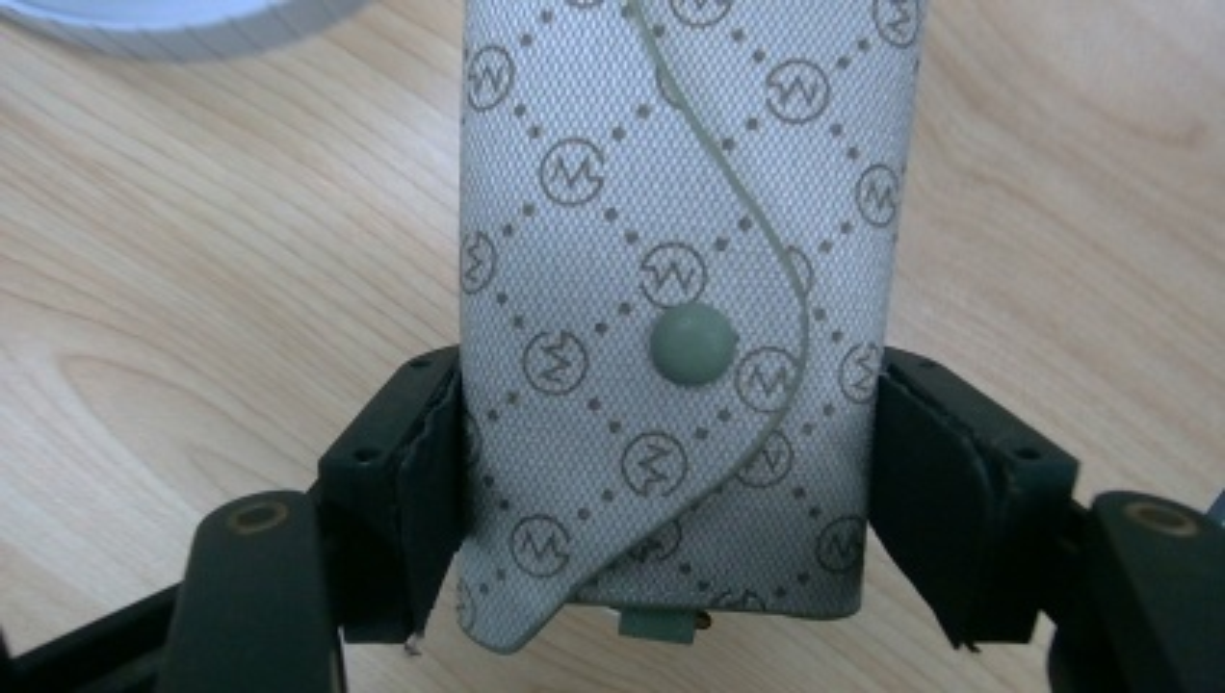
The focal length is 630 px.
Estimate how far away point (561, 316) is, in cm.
7.9
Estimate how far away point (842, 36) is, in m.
0.075
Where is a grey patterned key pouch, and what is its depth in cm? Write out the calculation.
Pixel: (686, 125)
Edge pixels: (463, 326), (882, 326)
Apparent span = 882 - 463 = 419 px
Actual span ≈ 5.5 cm
Distance = focal length · actual span / apparent span = 630 · 5.5 / 419 = 8.3 cm
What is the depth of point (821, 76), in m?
0.075
